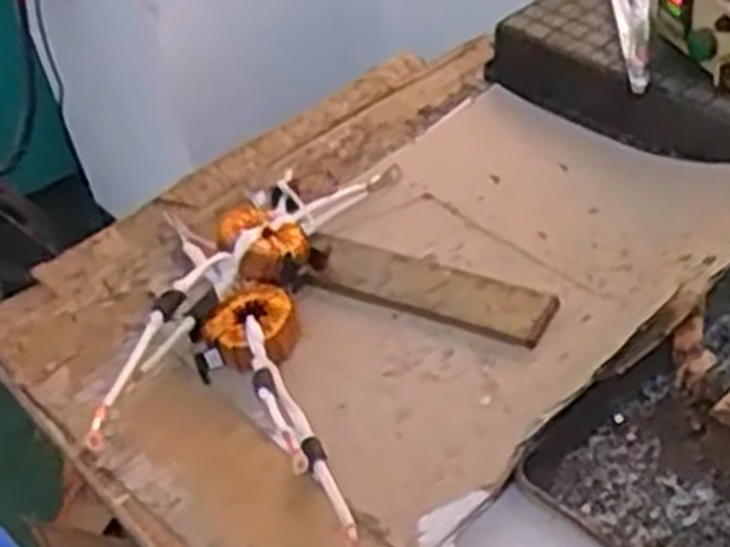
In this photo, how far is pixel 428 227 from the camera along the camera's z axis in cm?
92.8

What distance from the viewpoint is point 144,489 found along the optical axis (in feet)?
2.506

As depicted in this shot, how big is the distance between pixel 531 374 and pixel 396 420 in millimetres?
106

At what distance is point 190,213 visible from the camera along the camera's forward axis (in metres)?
0.991

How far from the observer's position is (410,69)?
43.22 inches

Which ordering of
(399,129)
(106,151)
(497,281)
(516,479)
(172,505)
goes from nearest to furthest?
(516,479) → (172,505) → (497,281) → (399,129) → (106,151)

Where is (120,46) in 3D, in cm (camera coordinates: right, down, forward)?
(-35.8, -33.6, 160.1)

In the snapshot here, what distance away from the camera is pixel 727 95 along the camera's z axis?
89.6cm

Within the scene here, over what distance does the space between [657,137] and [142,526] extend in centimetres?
55.3

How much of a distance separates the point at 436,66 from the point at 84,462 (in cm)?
55.0

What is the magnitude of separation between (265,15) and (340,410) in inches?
34.17

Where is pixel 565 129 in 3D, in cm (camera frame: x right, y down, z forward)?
(19.4, -13.9, 99.9)

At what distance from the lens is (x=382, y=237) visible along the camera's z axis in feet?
3.008

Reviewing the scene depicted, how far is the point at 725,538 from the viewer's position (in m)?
0.624

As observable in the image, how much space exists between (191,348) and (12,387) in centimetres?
15.0

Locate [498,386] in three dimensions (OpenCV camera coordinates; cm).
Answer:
(10.0, 8.4, 77.9)

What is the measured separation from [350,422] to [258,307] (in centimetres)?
12.0

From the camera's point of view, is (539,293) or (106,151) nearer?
(539,293)

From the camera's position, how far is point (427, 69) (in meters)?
1.104

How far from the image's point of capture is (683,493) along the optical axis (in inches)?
25.69

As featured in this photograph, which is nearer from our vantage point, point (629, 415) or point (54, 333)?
point (629, 415)

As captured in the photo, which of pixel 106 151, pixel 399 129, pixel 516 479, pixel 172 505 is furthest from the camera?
pixel 106 151
